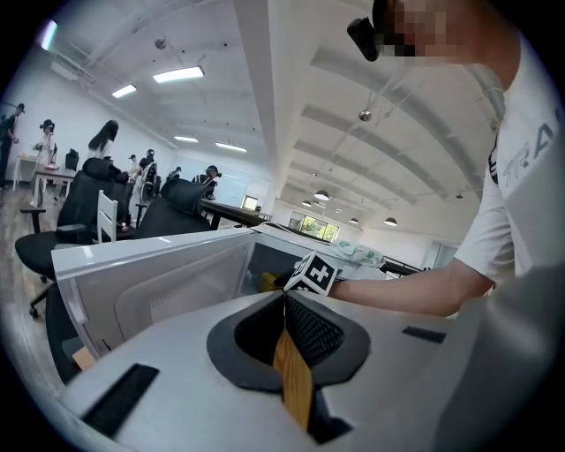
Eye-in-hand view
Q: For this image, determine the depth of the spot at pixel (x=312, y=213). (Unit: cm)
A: 566.3 cm.
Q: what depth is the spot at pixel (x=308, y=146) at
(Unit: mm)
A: 3866 mm.
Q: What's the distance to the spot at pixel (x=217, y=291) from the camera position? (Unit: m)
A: 0.244 m.
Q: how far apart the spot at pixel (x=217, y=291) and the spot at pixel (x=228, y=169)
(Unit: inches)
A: 216.9 in.
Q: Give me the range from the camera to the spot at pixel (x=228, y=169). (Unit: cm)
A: 480.4 cm.
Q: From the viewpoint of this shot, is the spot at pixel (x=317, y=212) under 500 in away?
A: Yes.
